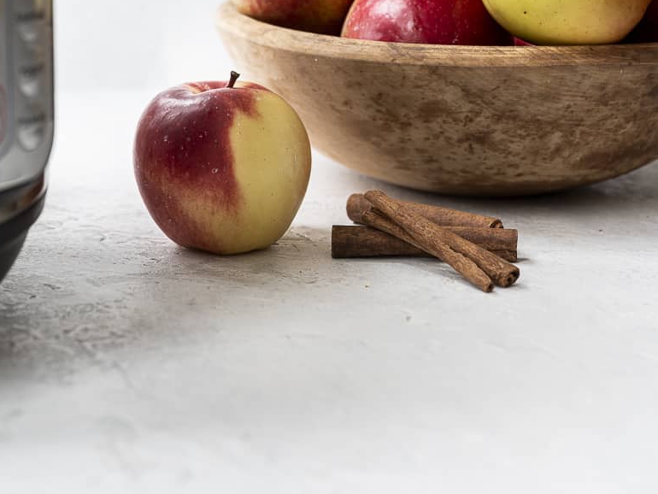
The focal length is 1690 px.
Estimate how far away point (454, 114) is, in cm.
73.6
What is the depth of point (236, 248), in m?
0.705
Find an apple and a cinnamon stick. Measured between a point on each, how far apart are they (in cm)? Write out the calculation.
Apple: pixel (221, 164), depth ≈ 69.2 cm
Cinnamon stick: pixel (402, 248), depth ≈ 71.1 cm
Offset in the image plane ≈ 8.4 cm
Depth offset = 71.1 − 69.2 = 1.9 cm
Straight-line distance = √(offset in the image plane² + depth offset²) = √(8.4² + 1.9²) = 8.6 cm
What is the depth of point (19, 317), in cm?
63.9
